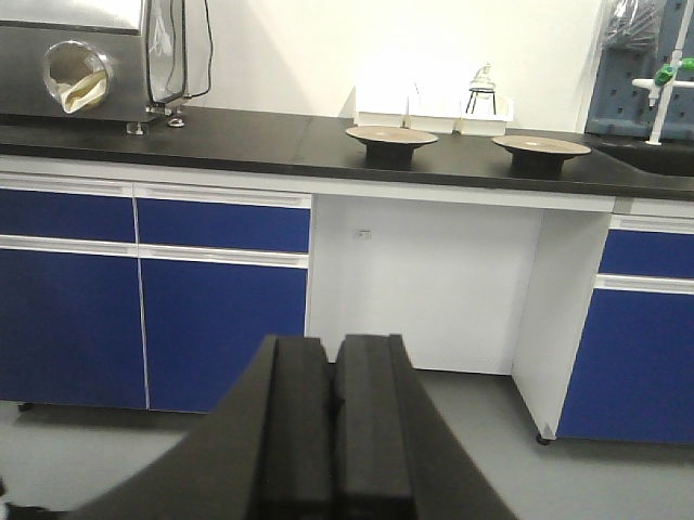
Q: Tell me: point [442, 163] or point [551, 243], which is nearer the camera?
A: point [442, 163]
Q: Please tell me the depth of point [53, 142] as seen from the camera. (in feet)
A: 3.8 feet
Q: In this image, is point [180, 225] over 5 feet away from the camera? Answer yes or no.
A: no
Q: From where this photo was taken, how far away is point [319, 119] in feet?
A: 5.7 feet
Q: Estimate, in the real 3D scene, the distance from point [319, 119] to point [442, 163]. (in feet)
A: 2.0 feet
Q: Estimate how far point [551, 243] lies from point [180, 225] in the physical scene. (in feet)
A: 3.2 feet
Q: Find the distance between point [55, 192] and the camera. (in feet)
A: 3.9 feet
